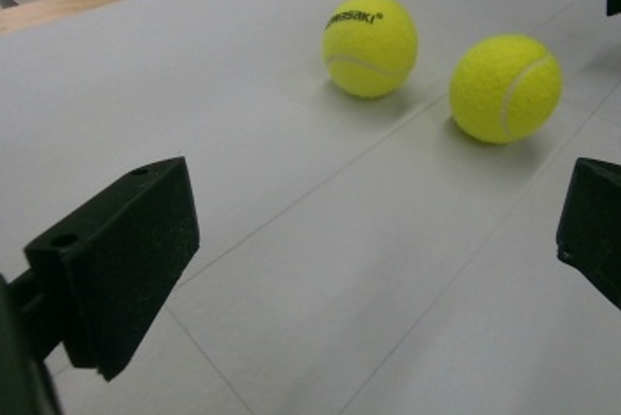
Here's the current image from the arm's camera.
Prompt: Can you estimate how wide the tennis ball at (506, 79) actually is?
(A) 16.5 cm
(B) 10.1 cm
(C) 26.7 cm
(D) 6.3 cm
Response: D

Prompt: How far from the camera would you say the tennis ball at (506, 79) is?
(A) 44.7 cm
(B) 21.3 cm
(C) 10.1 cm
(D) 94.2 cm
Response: B

